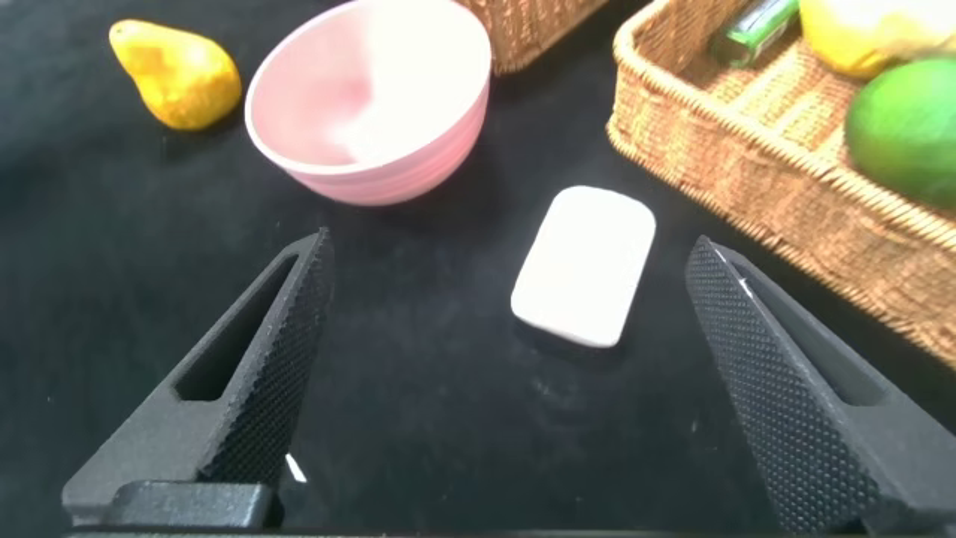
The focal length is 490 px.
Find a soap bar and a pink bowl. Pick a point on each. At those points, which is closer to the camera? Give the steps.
Soap bar: at (572, 296), depth ≈ 25.2 cm
Pink bowl: at (366, 102), depth ≈ 34.7 cm
Comparison: 25.2 < 34.7
Closer: soap bar
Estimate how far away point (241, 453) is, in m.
0.077
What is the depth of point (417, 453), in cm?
24.7
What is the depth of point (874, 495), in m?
0.067
